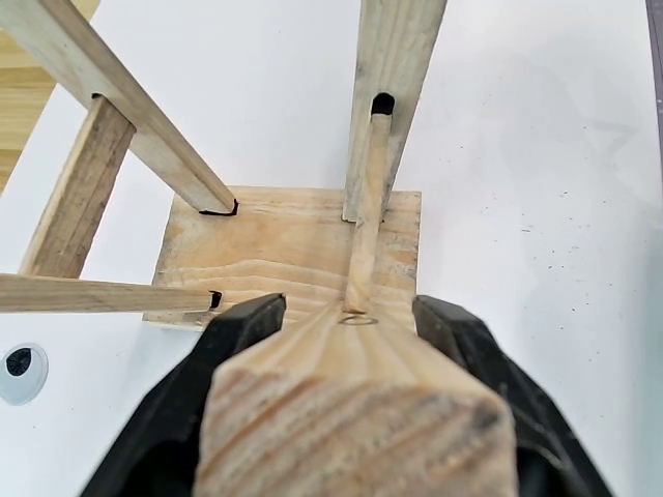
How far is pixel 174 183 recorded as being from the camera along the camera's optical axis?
0.691ft

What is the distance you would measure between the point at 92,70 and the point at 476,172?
0.284 m

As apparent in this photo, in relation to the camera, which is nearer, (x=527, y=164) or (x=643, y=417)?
(x=643, y=417)

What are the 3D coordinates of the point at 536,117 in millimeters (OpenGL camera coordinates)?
(188, 150, -304)

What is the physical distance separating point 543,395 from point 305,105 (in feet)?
1.134

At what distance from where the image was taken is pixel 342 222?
0.257 metres

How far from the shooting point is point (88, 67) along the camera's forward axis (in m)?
0.140

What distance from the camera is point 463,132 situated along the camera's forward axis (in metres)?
0.307

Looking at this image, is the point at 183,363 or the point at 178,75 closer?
the point at 183,363

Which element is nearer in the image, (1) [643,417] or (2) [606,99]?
(1) [643,417]

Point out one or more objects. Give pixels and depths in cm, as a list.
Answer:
- seat board (279, 242): 24.6 cm

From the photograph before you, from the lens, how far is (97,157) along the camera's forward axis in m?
0.154

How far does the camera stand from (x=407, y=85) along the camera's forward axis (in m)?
0.130

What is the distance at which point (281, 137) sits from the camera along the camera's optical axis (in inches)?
12.77

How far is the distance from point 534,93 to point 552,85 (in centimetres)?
2.1

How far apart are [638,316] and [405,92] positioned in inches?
10.44

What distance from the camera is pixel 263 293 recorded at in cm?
22.5

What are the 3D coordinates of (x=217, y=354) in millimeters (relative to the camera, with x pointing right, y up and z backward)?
(-26, -17, -67)
